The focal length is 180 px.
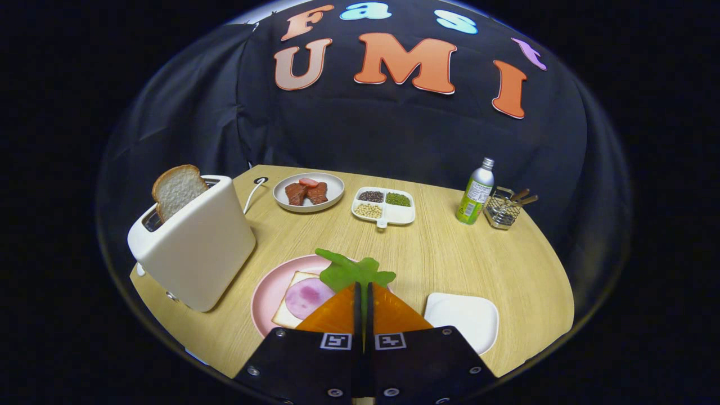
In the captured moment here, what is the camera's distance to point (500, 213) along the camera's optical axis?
408 mm

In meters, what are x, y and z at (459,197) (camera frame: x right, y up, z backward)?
(0.332, 0.053, -0.587)

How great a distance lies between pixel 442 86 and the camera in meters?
0.46

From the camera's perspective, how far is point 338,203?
1.604ft

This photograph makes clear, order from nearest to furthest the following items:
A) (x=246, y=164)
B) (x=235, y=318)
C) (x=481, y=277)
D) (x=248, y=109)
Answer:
(x=235, y=318) < (x=481, y=277) < (x=248, y=109) < (x=246, y=164)

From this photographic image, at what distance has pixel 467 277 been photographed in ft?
0.96

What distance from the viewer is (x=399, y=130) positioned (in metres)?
0.62

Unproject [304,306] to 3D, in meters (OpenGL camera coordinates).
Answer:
(-0.078, -0.141, -0.197)

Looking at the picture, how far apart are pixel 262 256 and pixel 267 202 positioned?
217 millimetres

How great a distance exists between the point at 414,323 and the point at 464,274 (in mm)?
280

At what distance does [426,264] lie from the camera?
0.32 metres

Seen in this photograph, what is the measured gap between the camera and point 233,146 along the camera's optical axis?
71.0 cm

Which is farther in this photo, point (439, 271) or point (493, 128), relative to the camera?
point (493, 128)

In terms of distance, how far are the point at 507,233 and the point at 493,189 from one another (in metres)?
0.32

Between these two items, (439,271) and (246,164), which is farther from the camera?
(246,164)

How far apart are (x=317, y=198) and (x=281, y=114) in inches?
23.31

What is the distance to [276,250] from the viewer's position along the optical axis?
0.32 meters
